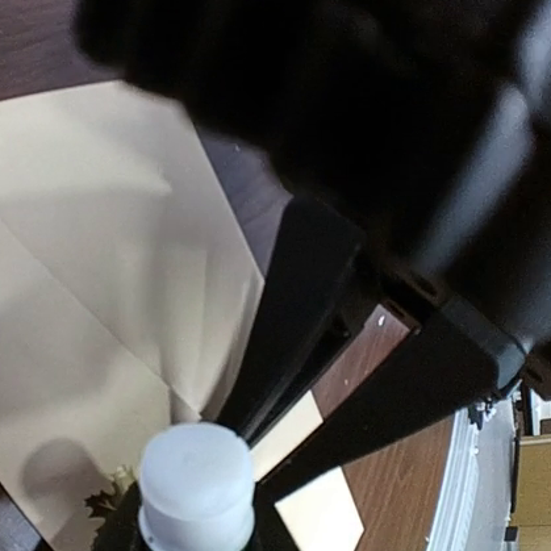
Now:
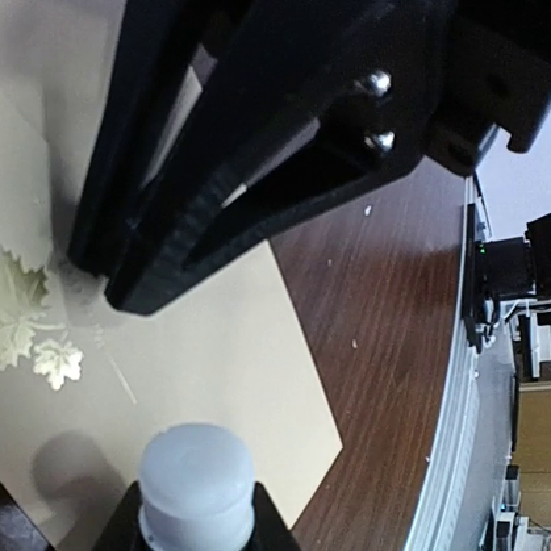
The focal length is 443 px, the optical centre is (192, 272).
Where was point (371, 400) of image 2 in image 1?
[377, 499]
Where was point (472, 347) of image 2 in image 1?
[473, 424]
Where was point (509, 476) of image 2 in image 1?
[508, 538]
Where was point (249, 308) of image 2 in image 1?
[276, 443]
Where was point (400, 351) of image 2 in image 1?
[405, 448]
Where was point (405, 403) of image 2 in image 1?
[408, 493]
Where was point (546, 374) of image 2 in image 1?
[546, 430]
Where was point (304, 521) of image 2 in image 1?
out of view
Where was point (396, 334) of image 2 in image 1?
hidden
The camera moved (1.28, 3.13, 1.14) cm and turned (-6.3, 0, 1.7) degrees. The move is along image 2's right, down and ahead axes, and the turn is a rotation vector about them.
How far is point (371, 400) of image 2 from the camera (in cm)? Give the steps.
Match in image 1: (377, 499)
Lens distortion: too large to triangulate
Estimated depth: about 20.0 cm
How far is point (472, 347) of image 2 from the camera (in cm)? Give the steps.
Match in image 1: (473, 424)
Lens distortion: too large to triangulate
Estimated depth: about 38.6 cm
